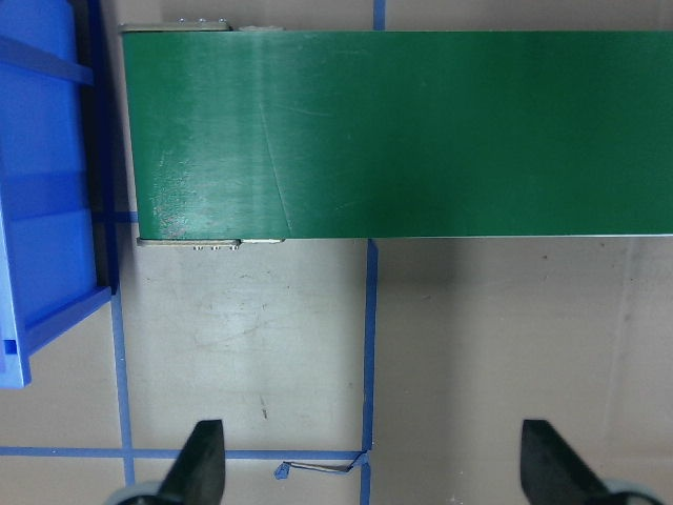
(1) Estimate depth: point (x=527, y=108).
Solution: approximately 14.2 inches
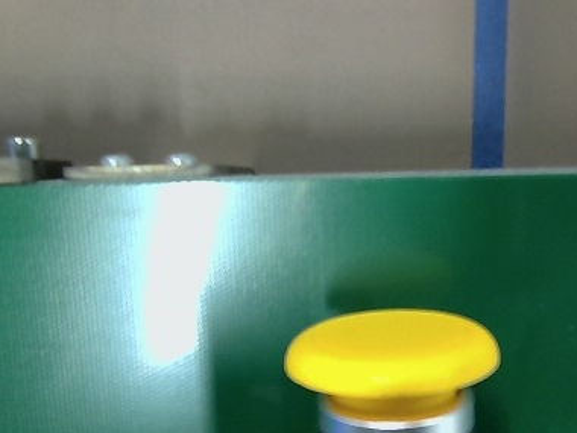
(2) Estimate depth: point (x=554, y=193).
Solution: approximately 6.1 inches
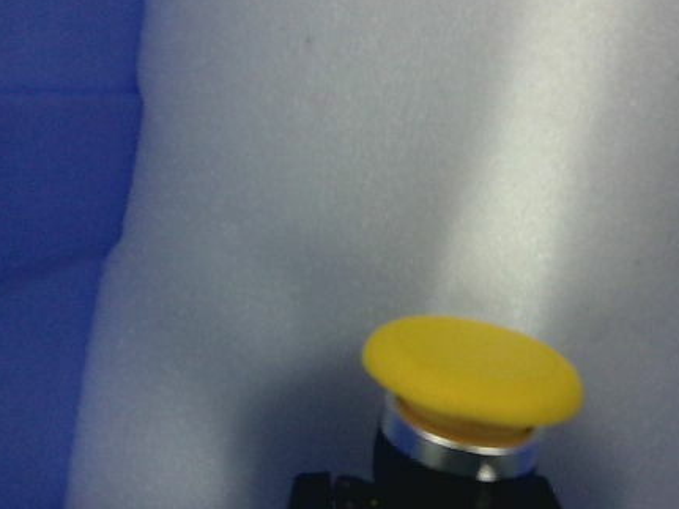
(3) Estimate depth: point (x=301, y=55).
Solution: approximately 5.9 inches
